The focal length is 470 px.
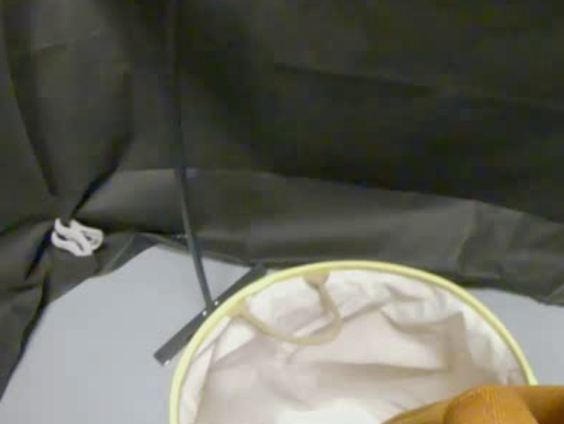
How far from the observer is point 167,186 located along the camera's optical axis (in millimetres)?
901

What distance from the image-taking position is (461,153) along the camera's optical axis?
66.4 cm

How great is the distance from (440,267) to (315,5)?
23.47 inches

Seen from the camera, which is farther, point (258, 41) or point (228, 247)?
point (228, 247)

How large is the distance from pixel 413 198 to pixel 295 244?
25.6 centimetres

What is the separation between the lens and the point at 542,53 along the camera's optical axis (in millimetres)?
515

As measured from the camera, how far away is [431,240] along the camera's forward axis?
83.1 centimetres

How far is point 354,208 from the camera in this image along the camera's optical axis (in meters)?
0.825

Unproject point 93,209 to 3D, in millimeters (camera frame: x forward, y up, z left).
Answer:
(949, 16, 418)

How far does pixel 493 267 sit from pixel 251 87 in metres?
0.579

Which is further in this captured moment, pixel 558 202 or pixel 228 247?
pixel 228 247

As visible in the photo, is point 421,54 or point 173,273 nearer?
point 421,54

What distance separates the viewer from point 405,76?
604 millimetres

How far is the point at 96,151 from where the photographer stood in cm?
84.1

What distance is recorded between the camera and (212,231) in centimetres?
93.9

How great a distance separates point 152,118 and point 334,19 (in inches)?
14.47

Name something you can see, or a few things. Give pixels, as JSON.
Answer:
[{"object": "white laundry hamper", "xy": [367, 357]}, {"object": "thin black stand pole", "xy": [179, 89]}]

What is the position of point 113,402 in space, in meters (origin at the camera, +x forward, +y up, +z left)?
(0.758, -0.363, 0.346)
